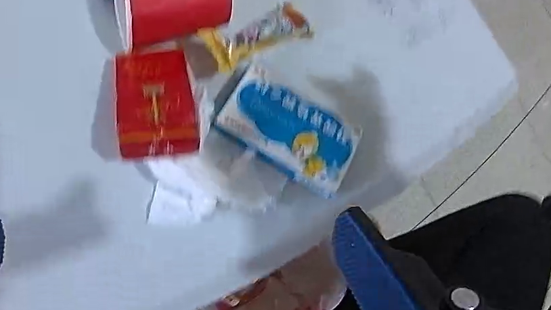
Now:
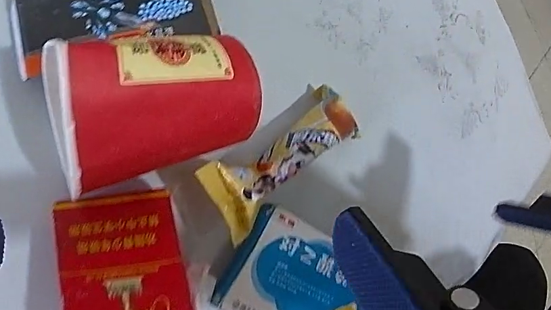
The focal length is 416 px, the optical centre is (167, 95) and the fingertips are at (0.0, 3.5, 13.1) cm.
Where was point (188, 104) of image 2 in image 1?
out of view
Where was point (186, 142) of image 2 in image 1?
[189, 11]
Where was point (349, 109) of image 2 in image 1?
[301, 12]
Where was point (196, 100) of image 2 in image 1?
out of view
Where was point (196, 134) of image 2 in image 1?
[194, 7]
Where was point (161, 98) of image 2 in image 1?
out of view
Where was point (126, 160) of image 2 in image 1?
[156, 16]
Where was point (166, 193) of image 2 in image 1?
[182, 51]
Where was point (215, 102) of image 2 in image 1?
out of view
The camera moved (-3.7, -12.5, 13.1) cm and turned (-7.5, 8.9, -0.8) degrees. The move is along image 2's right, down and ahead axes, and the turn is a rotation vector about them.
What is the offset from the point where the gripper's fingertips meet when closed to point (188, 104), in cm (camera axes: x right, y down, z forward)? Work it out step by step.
Match in image 1: out of view, so can't triangulate
Estimated depth ≈ 16.2 cm
Right of the camera = (x − centre x) × depth ÷ focal length = (188 − 167) × 16.2 ÷ 416 = 0.8 cm
Down from the camera = (y − centre y) × depth ÷ focal length = (104 − 95) × 16.2 ÷ 416 = 0.4 cm
Offset = (right, down, depth) − fingertips = (0.8, 0.4, 16.2) − (0.0, 3.5, 13.1) = (0.8, -3.1, 3.1) cm
If I closed now, would that point be between the fingertips? no
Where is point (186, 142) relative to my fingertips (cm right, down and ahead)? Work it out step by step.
Match in image 1: (189, 11)
Lens distortion: small
Corrected for the turn = (189, 11) rotated by (7.5, -8.9, 0.8) degrees = (125, -48)
Parallax in y = -48 − 142 = -190 px
Pixels from centre = -48 − 95 = -143 px
Depth = (focal length × move down − pixels from centre × move ahead) ÷ parallax = (416 × (-12.5) − (-143) × 13.1) ÷ (-190) = (-5200 − (-1873.3)) ÷ (-190) = -3326.7 ÷ (-190) = 17.5 cm
Right of the camera = (x − centre x) × depth ÷ focal length = (186 − 167) × 17.5 ÷ 416 = 0.8 cm
Down from the camera = (y − centre y) × depth ÷ focal length = (142 − 95) × 17.5 ÷ 416 = 2.0 cm
Offset = (right, down, depth) − fingertips = (0.8, 2.0, 17.5) − (0.0, 3.5, 13.1) = (0.8, -1.5, 4.4) cm
If I closed now, would that point be between the fingertips? no
